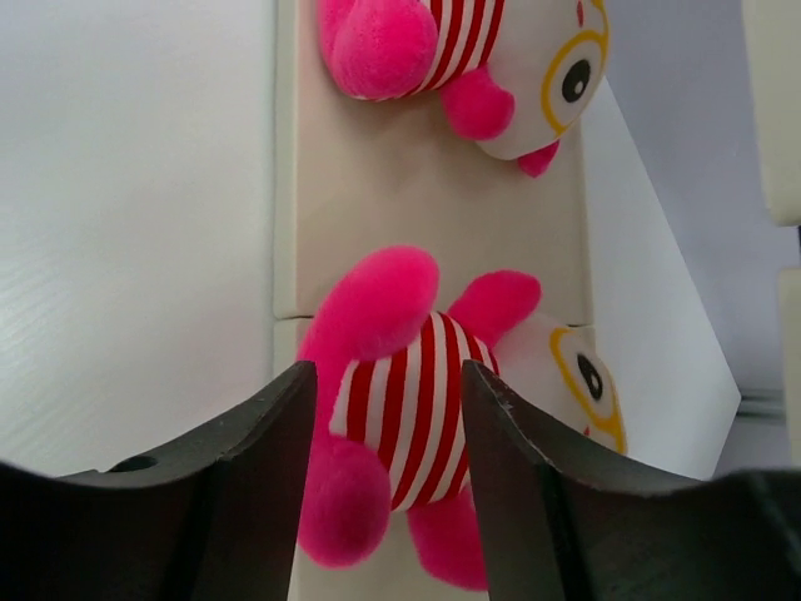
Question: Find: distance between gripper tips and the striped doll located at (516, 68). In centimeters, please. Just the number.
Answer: 18.7

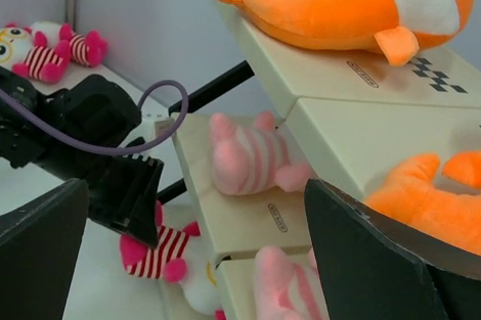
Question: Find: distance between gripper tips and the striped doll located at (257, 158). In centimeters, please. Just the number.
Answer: 29.2

